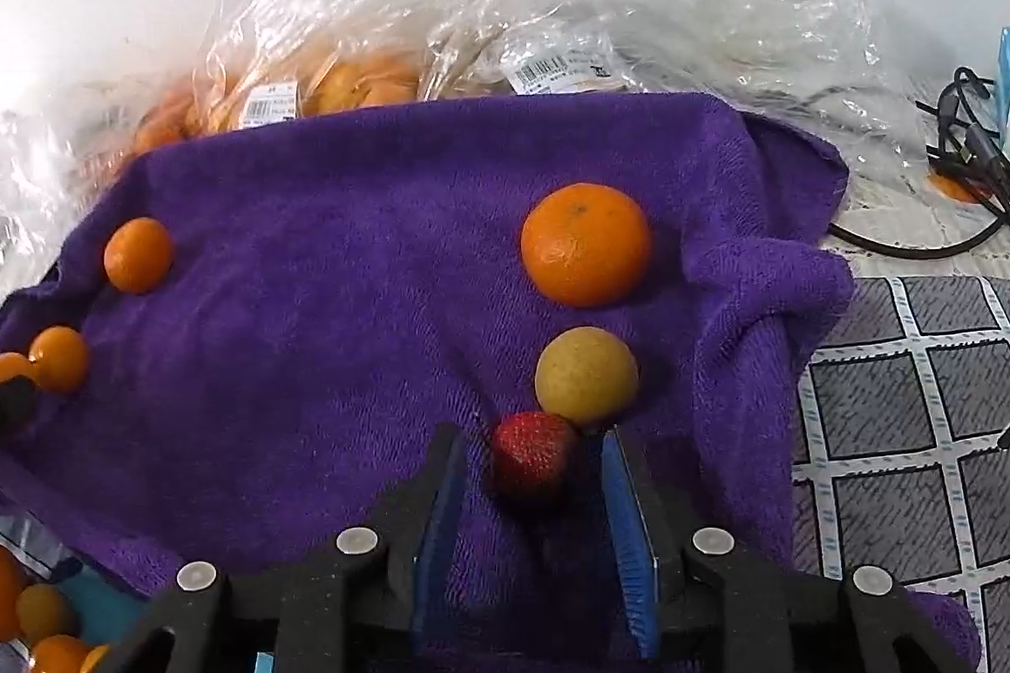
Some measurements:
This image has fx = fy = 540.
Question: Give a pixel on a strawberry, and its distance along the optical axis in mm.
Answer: x=533, y=458, 120 millimetres

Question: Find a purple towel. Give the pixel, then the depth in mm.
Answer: x=350, y=278, 201 millimetres

